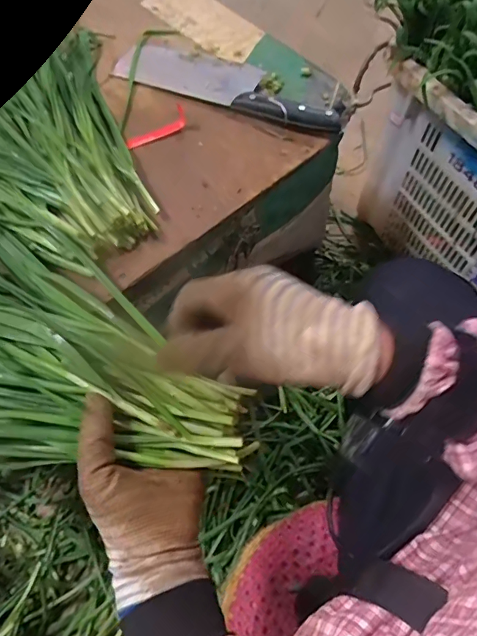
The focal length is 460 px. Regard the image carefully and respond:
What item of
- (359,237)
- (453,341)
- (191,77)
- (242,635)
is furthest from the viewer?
(359,237)

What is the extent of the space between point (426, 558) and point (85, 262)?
36.8cm

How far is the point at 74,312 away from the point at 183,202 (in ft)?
0.546

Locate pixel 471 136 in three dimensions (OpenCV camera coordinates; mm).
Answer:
(302, -234, 601)

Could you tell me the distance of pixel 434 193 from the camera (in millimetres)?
721

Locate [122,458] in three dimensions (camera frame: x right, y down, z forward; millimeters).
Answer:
(-82, 99, 328)

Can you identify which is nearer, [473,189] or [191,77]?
[191,77]

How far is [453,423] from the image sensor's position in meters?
0.389

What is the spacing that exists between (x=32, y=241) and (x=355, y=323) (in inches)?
12.24

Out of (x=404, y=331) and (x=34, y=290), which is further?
(x=404, y=331)

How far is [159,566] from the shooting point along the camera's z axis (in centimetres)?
30.1

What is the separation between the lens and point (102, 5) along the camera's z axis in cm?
62.7

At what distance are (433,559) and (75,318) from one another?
333 millimetres

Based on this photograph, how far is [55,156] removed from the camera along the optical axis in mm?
424

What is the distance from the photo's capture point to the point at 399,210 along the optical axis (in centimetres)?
81.6

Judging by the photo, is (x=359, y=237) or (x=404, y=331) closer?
(x=404, y=331)

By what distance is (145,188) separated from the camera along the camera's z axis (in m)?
0.452

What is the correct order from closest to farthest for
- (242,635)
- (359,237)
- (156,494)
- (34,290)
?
1. (156,494)
2. (34,290)
3. (242,635)
4. (359,237)

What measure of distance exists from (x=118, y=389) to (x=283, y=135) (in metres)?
0.337

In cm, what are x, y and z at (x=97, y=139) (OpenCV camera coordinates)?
(-14.1, -17.9, 46.6)

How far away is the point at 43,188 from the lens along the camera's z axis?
0.439 m

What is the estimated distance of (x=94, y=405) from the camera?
0.313 m

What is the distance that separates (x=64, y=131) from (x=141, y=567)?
38.6 centimetres
